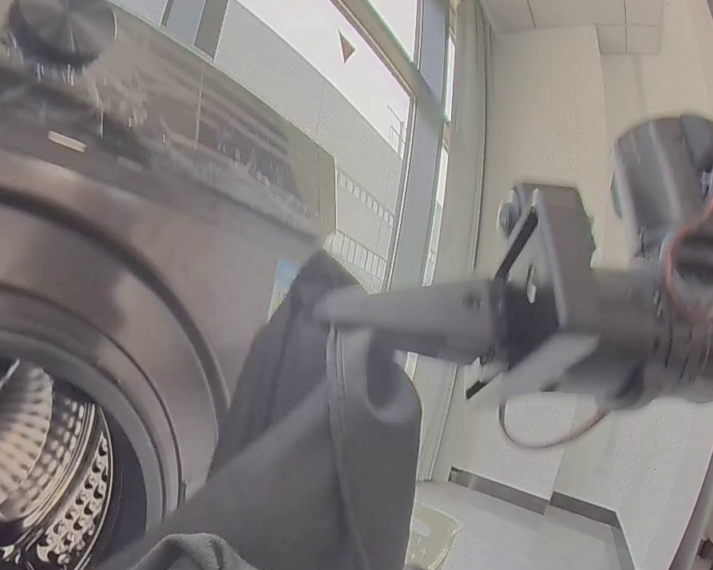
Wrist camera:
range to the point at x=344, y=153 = 1671 mm
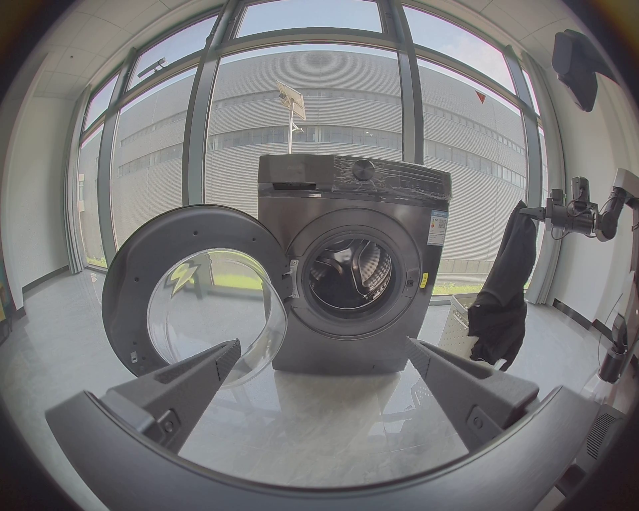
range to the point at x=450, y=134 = 898 mm
